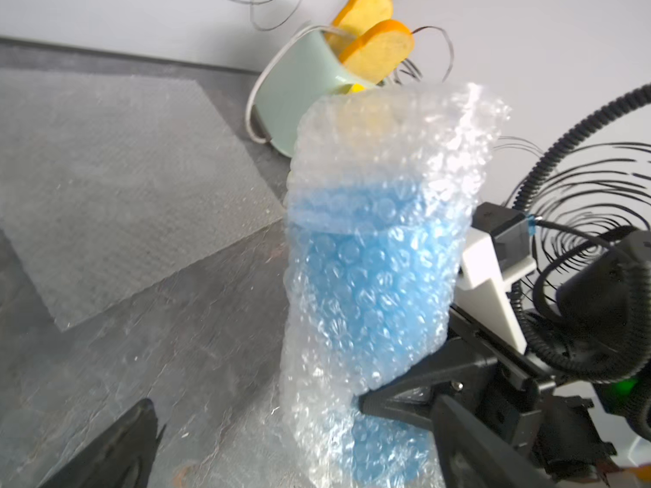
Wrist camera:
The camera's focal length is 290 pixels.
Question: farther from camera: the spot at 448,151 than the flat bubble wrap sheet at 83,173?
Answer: No

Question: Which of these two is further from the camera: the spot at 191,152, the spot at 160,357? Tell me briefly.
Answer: The spot at 191,152 is further away.

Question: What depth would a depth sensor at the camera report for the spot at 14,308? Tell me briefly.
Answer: I'd estimate 7.4 inches.

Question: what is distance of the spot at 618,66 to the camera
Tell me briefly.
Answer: About 20.6 inches from the camera.

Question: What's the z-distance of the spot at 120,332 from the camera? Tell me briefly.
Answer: Roughly 9.0 inches.

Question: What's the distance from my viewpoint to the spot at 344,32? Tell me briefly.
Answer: About 16.3 inches from the camera.

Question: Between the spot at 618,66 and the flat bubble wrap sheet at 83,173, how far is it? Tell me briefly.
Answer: Around 30.8 inches, point to point.

